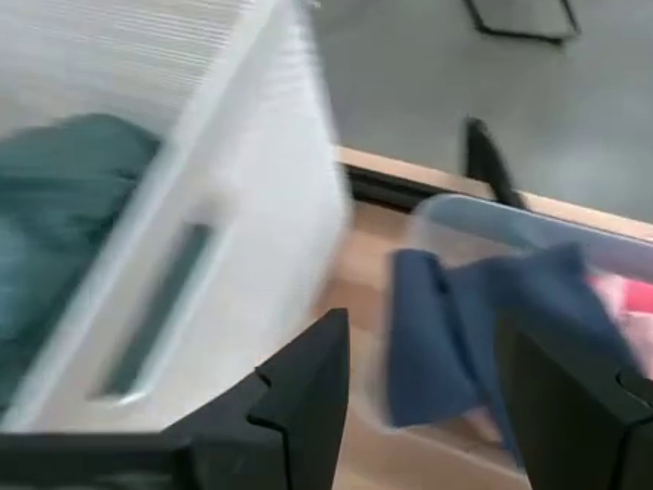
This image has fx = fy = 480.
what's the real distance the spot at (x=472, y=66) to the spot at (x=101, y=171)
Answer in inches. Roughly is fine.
54 inches
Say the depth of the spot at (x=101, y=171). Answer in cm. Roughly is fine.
34 centimetres
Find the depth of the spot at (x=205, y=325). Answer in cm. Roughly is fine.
22 centimetres
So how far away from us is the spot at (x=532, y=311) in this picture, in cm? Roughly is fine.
26 centimetres
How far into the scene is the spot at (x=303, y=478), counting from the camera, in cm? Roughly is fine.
7 centimetres
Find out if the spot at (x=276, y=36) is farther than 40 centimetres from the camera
no
